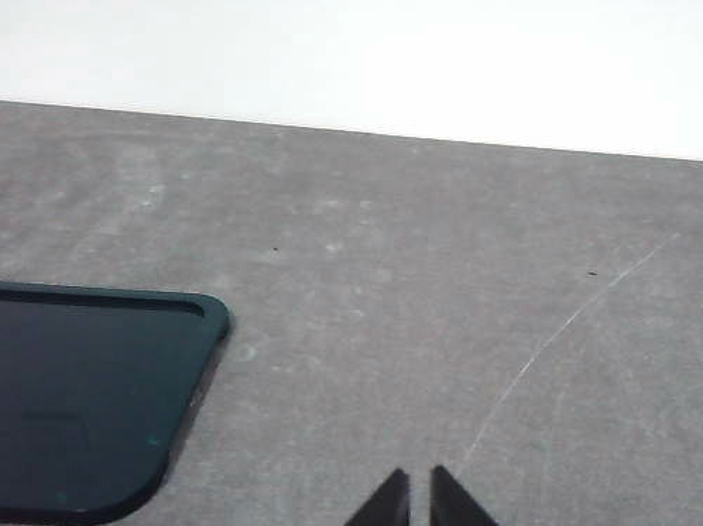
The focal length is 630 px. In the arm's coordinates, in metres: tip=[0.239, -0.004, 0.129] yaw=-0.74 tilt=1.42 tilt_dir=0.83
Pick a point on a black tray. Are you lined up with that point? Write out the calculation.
Black tray: pixel (67, 409)
Where the gripper would land if it went straight down: below the image
Offset right in the image ~ -0.157 m
Offset up in the image ~ 0.145 m
Image right, in the arm's axes = (cos(yaw), sin(yaw)) = (cos(-0.74), sin(-0.74)) = (0.738, -0.674)
Image up, in the arm's axes = (-sin(yaw), cos(yaw)) = (0.674, 0.738)
Move = offset right * image right + offset up * image up = -0.157 * (0.738, -0.674) + 0.145 * (0.674, 0.738) = (-0.018, 0.213) m
New position = tip + move = (0.239, -0.004) + (-0.018, 0.213) = (0.221, 0.209) m
Distance to move = sqrt((-0.018)**2 + 0.213**2) = 0.214 m
Lined up (within 0.02 m)? 0.214 >= 0.02, so no
